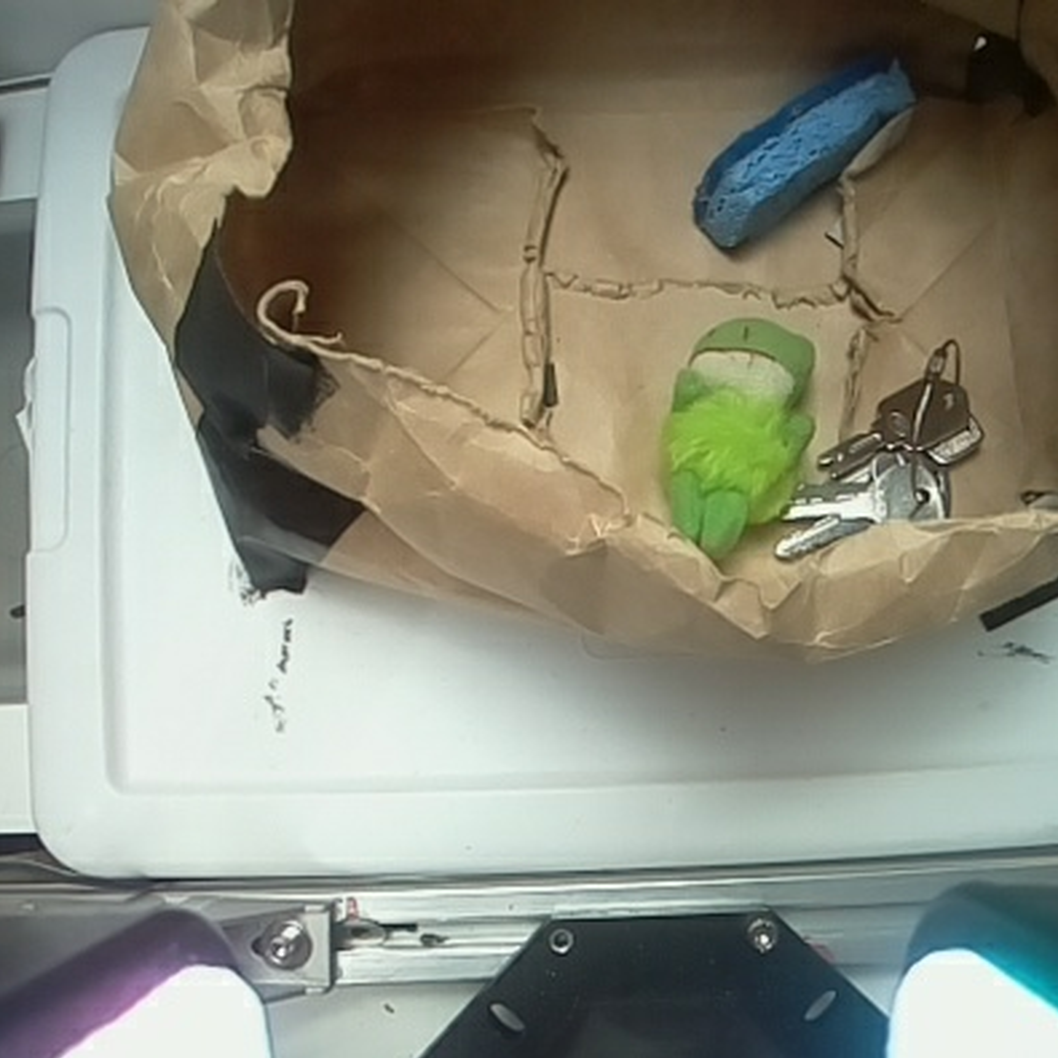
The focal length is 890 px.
Find which of the brown paper bag and the blue sponge lies farther from the camera. Tell me briefly.
=> The blue sponge sits farther back.
Find the depth of the silver keys. Roughly is fine. Tell me briefly.
=> Estimated at 28 centimetres.
Quick one: depth of the green plush toy? Roughly is fine. Tell me briefly.
=> It's roughly 26 centimetres from the lens.
